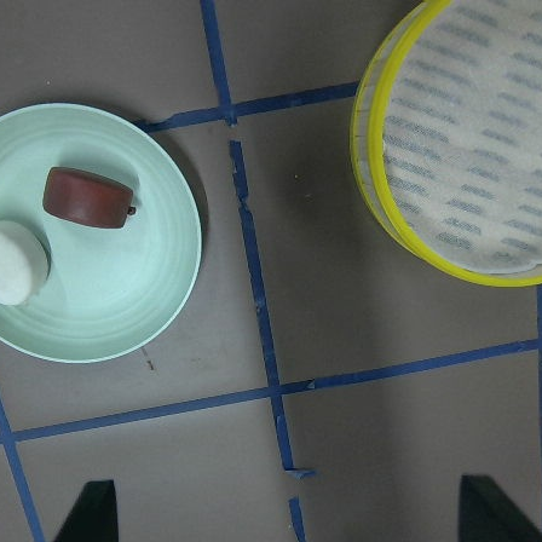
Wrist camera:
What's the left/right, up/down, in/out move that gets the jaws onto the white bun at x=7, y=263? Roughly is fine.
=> 0.19m to the left, 0.05m up and 0.26m forward
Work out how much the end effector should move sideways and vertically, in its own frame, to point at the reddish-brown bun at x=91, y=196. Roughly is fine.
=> 0.12m to the left and 0.10m up
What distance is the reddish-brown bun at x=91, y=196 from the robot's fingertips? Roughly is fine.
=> 0.30m
